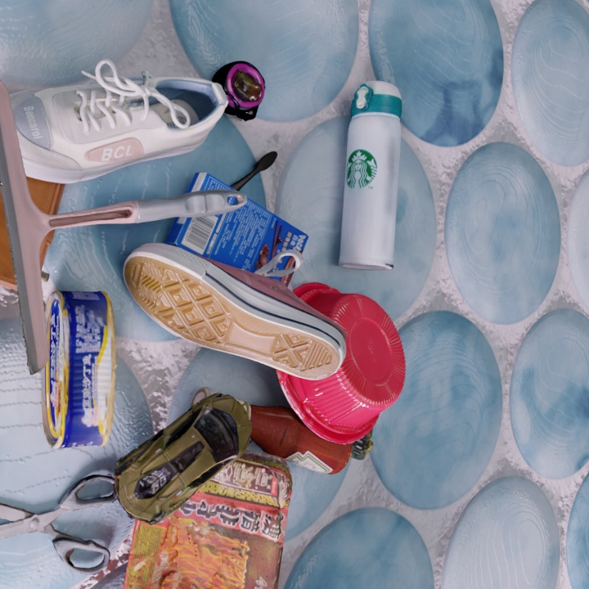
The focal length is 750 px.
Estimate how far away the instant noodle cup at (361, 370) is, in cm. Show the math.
Edge pixels: (334, 289), (335, 443)
Real size parallel to the image plane ~ 17.7 cm
Apparent size = sqrt((335 - 334)**2 + (443 - 289)**2) = 154 px
Distance = focal length * real size / apparent size = 750 * 17.7 / 154 = 86.2 cm
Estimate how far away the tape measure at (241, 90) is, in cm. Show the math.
Edge pixels: (242, 60), (242, 120)
Real size parallel to the image plane ~ 6.5 cm
Apparent size = 120 - 60 = 60 px
Distance = focal length * real size / apparent size = 750 * 6.5 / 60 = 81.2 cm
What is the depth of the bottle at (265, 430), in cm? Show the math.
Edge pixels: (200, 388), (342, 470)
Real size parallel to the image plane ~ 18.3 cm
Apparent size = sqrt((342 - 200)**2 + (470 - 388)**2) = 164 px
Distance = focal length * real size / apparent size = 750 * 18.3 / 164 = 83.7 cm
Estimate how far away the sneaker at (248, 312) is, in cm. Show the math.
Edge pixels: (123, 274), (347, 350)
Real size parallel to the image plane ~ 24.3 cm
Apparent size = sqrt((347 - 123)**2 + (350 - 274)**2) = 237 px
Distance = focal length * real size / apparent size = 750 * 24.3 / 237 = 76.9 cm
